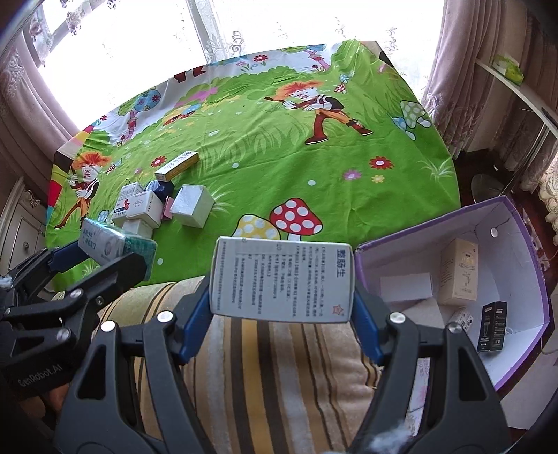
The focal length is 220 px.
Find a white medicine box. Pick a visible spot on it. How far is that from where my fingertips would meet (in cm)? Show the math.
Where the fingertips would meet: at (284, 276), depth ≈ 12.9 cm
White medicine box: at (283, 279), depth ≈ 9.7 cm
Ahead = object depth - fingertip depth = 9.7 - 12.9 = -3.2 cm
Right of the fingertips ≈ -0.1 cm
Down from the fingertips ≈ -0.7 cm
Distance = √(ahead² + right² + down²) = √((-3.2)² + (-0.1)² + (-0.7)²) = 3.3 cm
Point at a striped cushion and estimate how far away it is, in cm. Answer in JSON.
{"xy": [272, 377], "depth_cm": 10.1}
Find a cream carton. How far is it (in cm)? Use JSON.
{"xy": [459, 276], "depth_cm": 22.5}
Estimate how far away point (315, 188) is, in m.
0.28
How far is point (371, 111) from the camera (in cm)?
33.9
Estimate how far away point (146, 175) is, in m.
0.36
